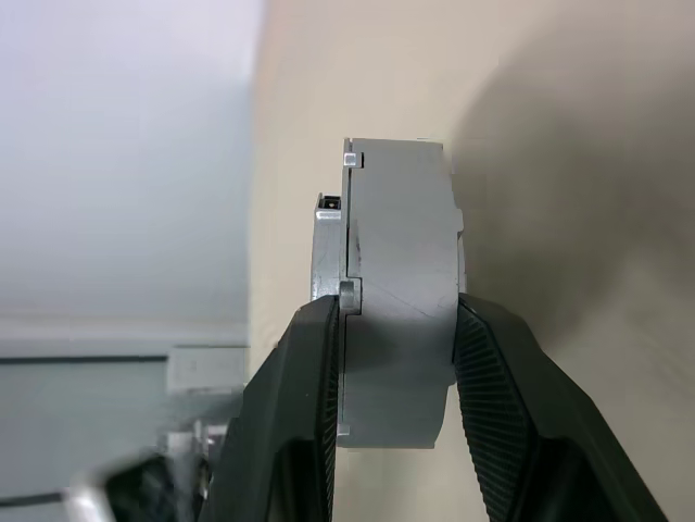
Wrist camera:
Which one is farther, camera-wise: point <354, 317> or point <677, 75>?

That would be point <677, 75>.

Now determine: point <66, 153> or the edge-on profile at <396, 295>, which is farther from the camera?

The farther one is point <66, 153>.

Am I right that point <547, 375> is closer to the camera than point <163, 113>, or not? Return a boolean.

true

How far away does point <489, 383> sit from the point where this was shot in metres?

Roughly 0.073 meters.

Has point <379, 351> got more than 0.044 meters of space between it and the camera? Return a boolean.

true

